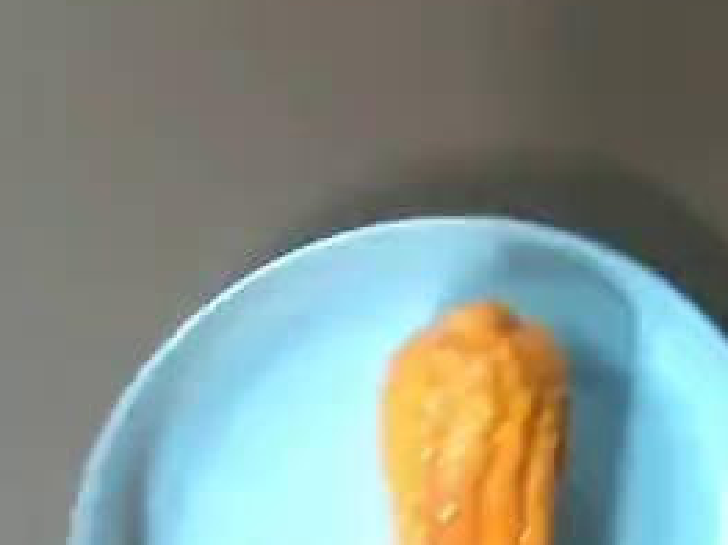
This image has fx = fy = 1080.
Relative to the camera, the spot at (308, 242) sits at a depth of 27.0 cm.
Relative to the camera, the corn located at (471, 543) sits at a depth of 24.1 cm.
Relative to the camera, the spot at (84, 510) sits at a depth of 25.8 cm.
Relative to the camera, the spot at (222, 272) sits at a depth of 26.9 cm.
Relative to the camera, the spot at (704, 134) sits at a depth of 27.4 cm.
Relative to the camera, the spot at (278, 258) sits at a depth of 25.5 cm.
